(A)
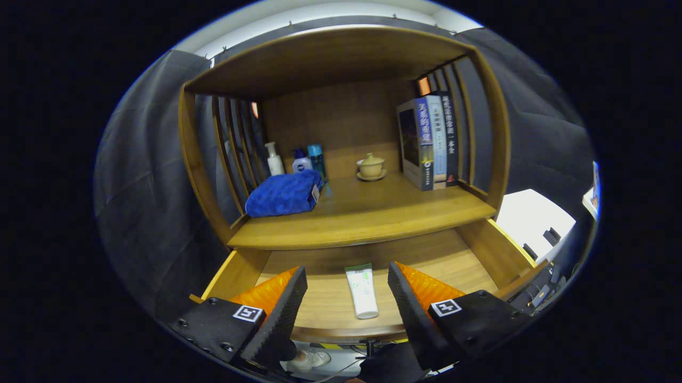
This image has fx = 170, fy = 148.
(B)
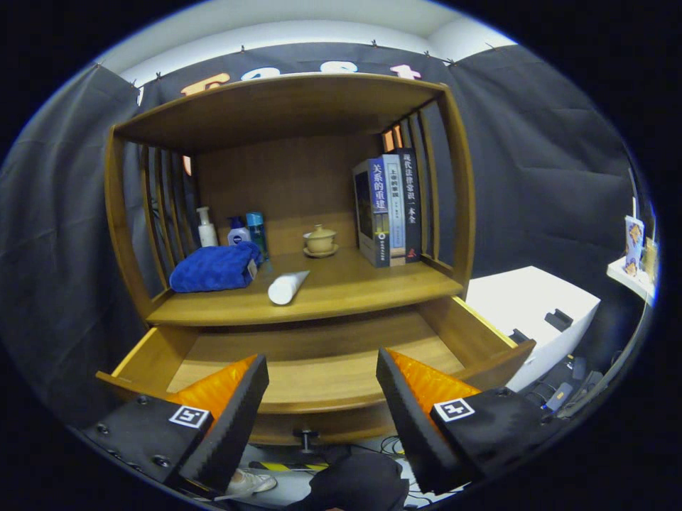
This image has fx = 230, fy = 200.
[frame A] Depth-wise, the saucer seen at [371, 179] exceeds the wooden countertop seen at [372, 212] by 0.166 metres.
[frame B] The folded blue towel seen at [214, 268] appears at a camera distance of 0.390 metres.
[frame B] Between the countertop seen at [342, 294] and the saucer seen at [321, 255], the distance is 0.237 metres.
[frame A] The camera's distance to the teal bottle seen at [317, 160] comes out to 0.508 metres.
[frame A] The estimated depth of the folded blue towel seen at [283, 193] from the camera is 0.369 metres.
